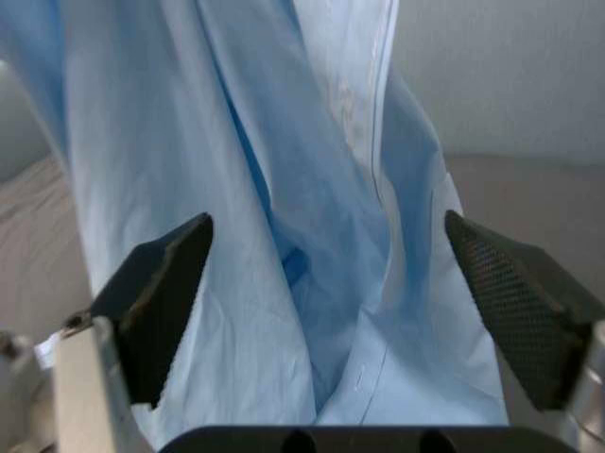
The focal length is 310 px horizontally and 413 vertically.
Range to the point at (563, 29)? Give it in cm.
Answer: 38.3
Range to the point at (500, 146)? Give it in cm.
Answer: 47.9
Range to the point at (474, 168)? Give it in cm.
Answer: 46.9
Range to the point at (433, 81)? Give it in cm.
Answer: 49.0
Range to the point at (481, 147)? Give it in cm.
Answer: 49.3
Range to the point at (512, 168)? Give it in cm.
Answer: 44.2
